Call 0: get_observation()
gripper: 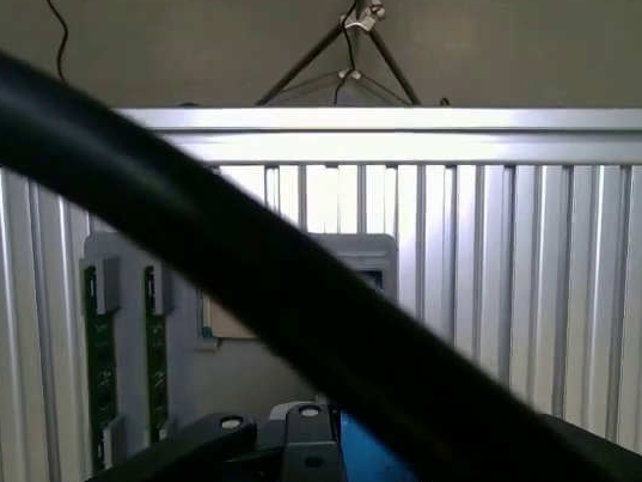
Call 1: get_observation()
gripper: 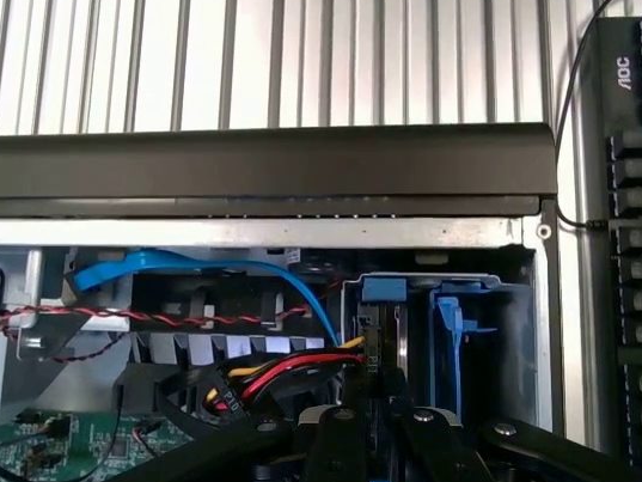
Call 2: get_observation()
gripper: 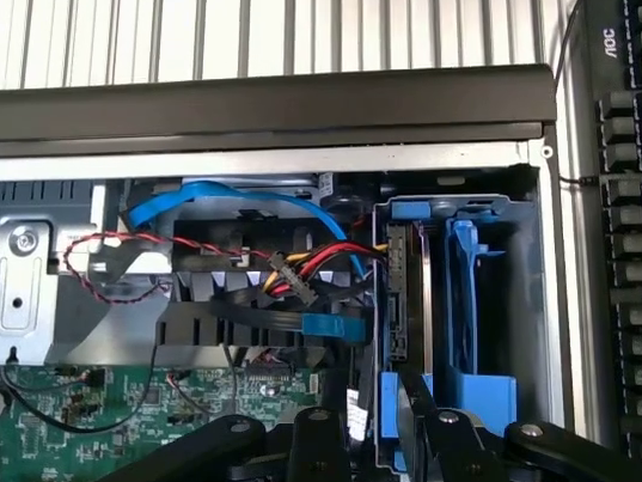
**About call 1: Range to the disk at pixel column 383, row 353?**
17.8 cm.

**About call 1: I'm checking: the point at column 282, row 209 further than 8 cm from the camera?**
Yes.

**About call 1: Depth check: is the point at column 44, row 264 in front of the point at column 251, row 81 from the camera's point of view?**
Yes.

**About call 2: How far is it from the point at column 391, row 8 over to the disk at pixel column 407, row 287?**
30.1 cm.

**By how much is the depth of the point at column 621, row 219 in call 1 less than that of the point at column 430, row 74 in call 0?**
85.2 cm.

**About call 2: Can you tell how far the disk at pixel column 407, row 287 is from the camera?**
20.4 cm.

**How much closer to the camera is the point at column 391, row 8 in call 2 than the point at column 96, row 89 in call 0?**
74.9 cm.

